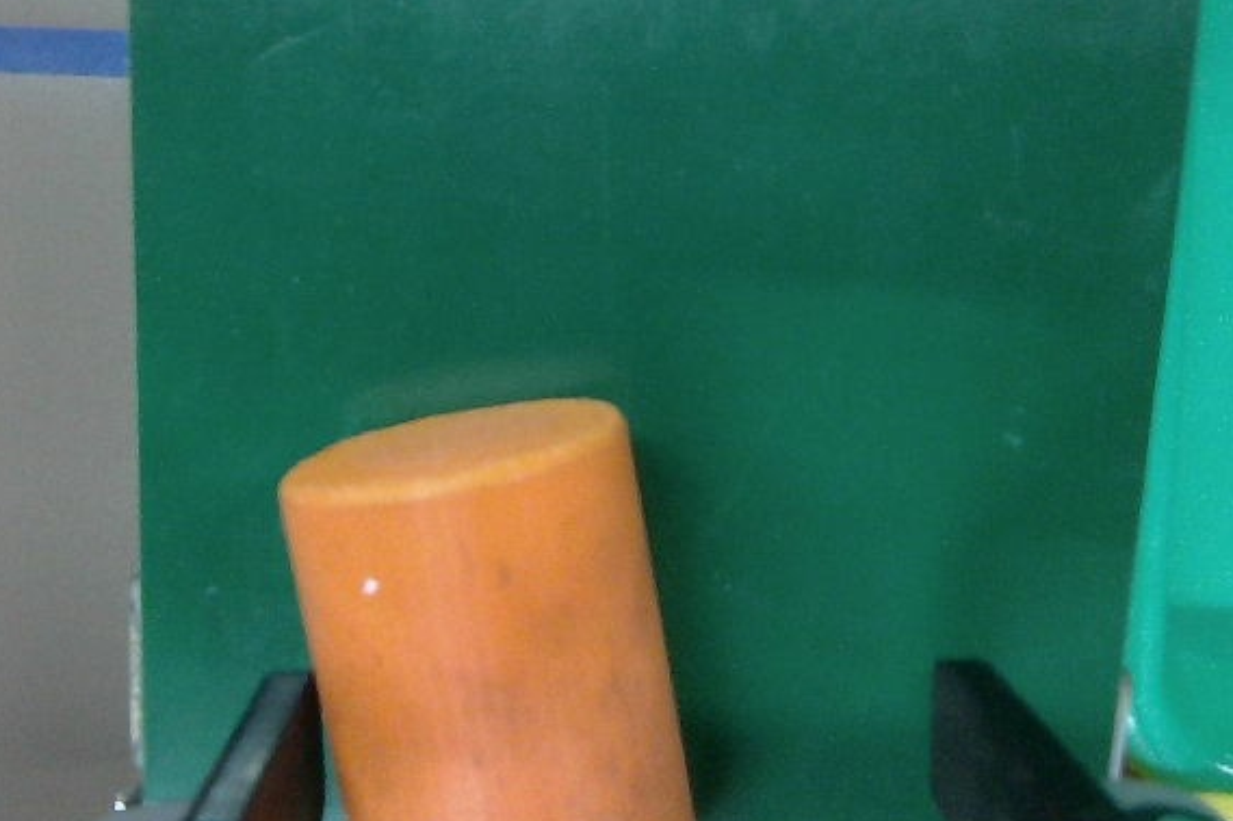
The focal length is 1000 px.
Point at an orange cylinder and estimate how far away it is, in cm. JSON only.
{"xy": [471, 564], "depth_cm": 11.7}
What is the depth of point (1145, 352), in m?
0.142
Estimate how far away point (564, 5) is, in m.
0.143
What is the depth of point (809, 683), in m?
0.153
